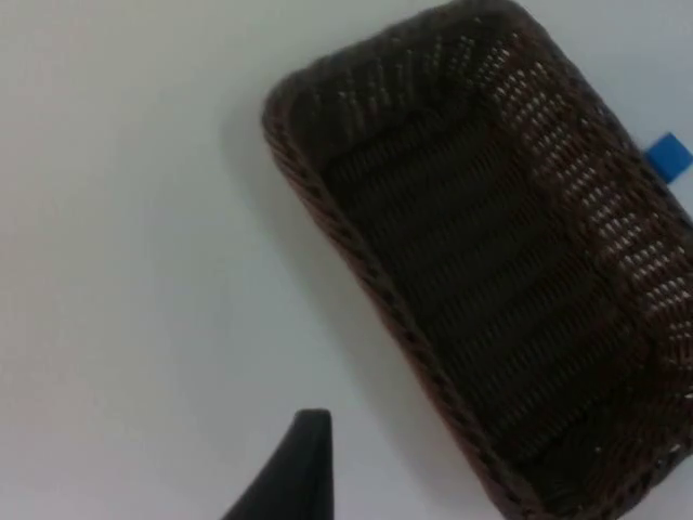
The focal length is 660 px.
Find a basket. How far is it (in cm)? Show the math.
Location: (360, 272)
Endpoints: (381, 32), (665, 476)
Size in the image = sqrt((665 - 381)^2 + (476 - 32)^2) = 527 px
Actual size ≈ 30.0 cm
Depth = focal length * actual size / size in the image = 660 * 30.0 / 527 = 37.6 cm
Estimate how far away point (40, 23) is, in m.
0.443
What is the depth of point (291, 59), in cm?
47.1
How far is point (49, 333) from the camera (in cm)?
37.9
